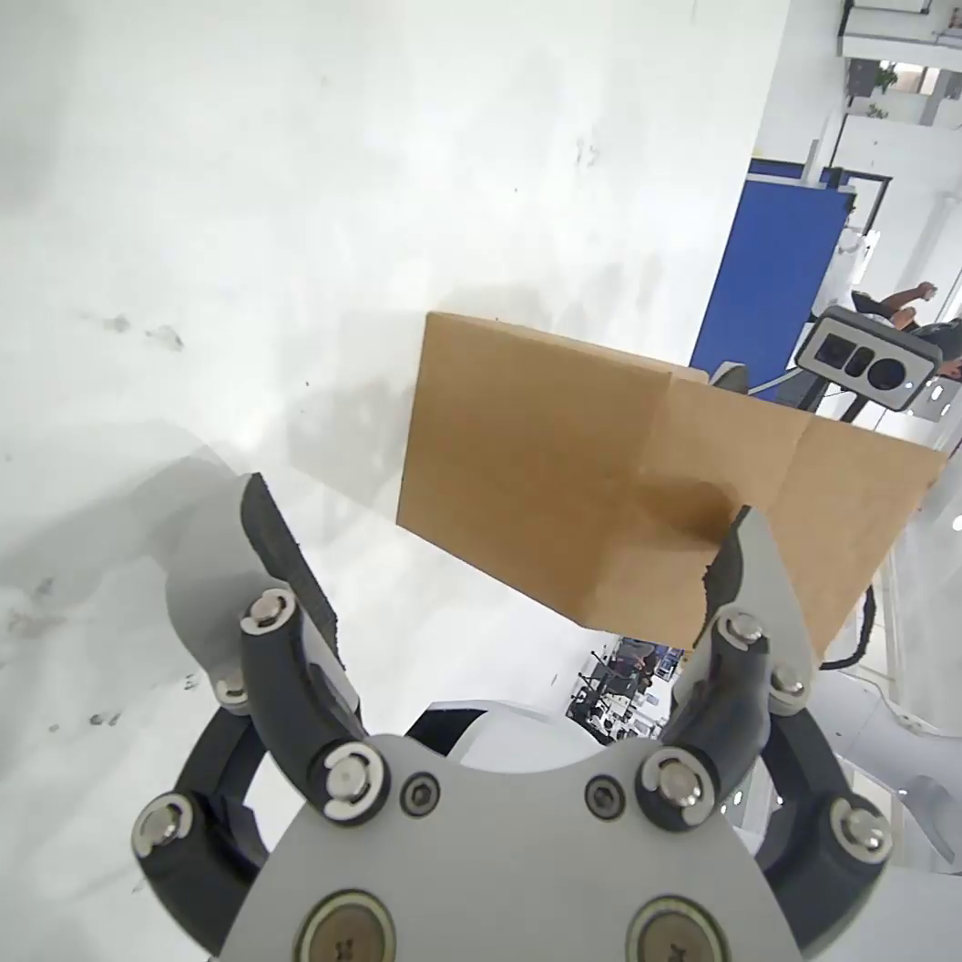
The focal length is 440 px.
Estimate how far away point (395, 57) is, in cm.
9.8
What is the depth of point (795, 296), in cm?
91.4
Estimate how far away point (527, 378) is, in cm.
12.9
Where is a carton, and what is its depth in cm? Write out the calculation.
Pixel: (527, 457)
Edges: (408, 441), (883, 558)
Apparent span = √((883 − 408)² + (558 − 441)²) = 489 px
Real span ≈ 15.7 cm
Depth = focal length × real span / apparent span = 440 × 15.7 / 489 = 14.1 cm
